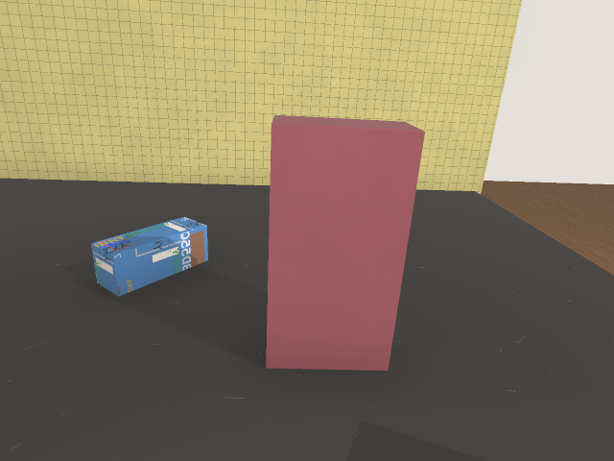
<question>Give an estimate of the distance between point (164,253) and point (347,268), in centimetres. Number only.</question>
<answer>20.9</answer>
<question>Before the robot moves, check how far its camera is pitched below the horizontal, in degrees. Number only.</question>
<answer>21</answer>
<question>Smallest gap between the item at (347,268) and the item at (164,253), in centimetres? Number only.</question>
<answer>13.6</answer>
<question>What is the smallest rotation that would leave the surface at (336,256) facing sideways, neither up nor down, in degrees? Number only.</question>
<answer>0</answer>
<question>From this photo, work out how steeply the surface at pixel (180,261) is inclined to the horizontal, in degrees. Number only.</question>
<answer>90</answer>
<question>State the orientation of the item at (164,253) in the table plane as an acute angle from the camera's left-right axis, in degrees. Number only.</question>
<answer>53</answer>
